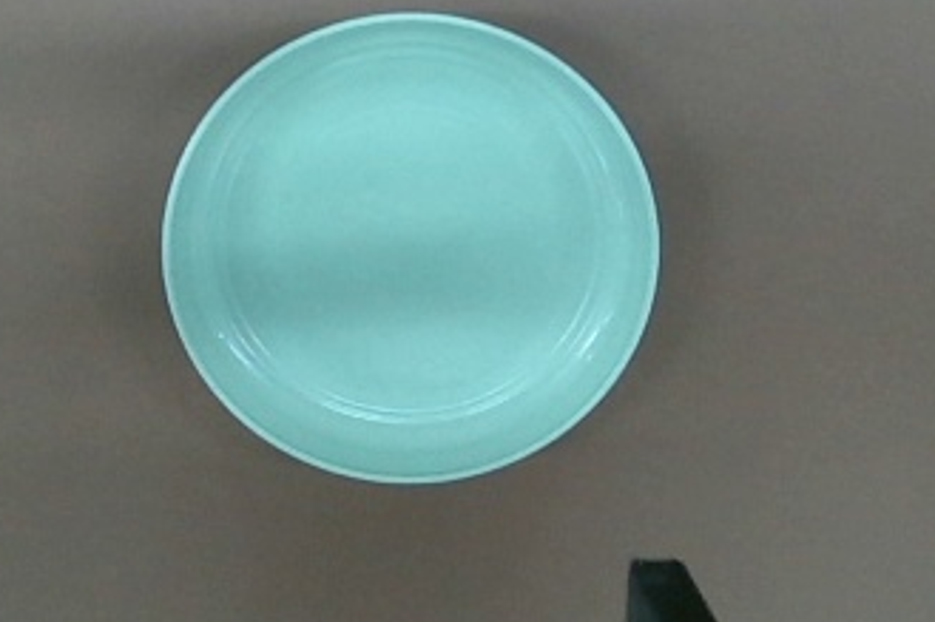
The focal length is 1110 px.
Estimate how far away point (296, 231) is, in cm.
45.9
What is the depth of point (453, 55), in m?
0.435
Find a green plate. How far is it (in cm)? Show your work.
Location: (413, 214)
Edge pixels: (163, 248), (657, 248)
Span in pixels = 657 - 163 = 494 px
Physical span ~ 19.7 cm
Distance = focal length * physical span / span in pixels = 1110 * 19.7 / 494 = 44.3 cm
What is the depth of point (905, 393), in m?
0.479
